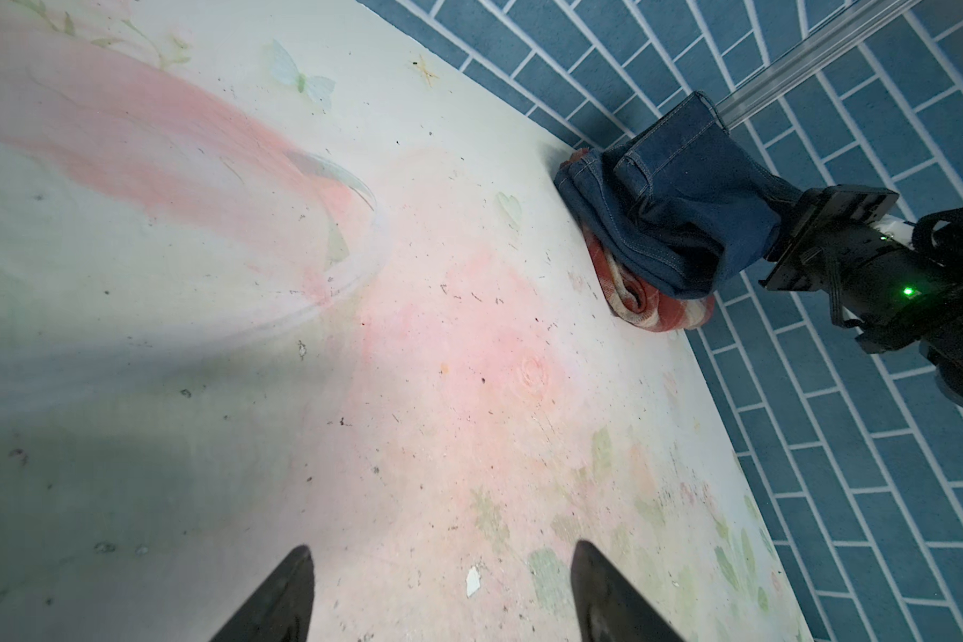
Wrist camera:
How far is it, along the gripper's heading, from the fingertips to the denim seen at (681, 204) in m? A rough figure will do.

0.34 metres

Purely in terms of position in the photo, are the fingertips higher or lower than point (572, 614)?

higher

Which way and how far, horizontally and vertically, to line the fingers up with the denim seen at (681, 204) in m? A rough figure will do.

0.26 metres right and 0.04 metres up

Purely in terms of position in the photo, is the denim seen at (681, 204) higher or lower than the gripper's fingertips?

higher

